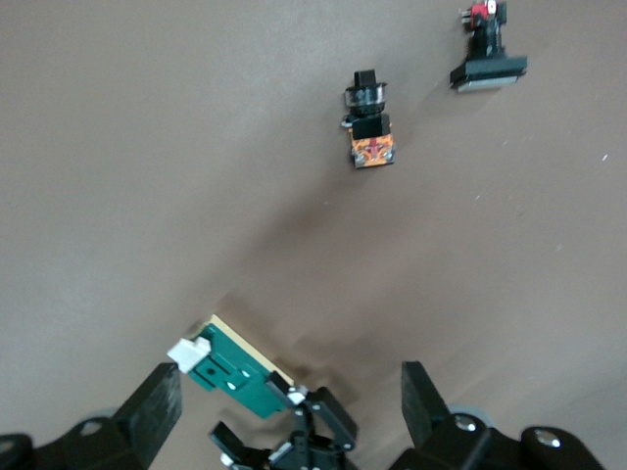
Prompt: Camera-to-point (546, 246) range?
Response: 14.9 inches.

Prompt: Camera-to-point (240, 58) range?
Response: 12.6 inches.

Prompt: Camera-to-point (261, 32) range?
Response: 12.4 inches.

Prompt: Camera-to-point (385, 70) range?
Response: 12.8 inches.

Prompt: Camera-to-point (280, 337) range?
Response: 16.0 inches.

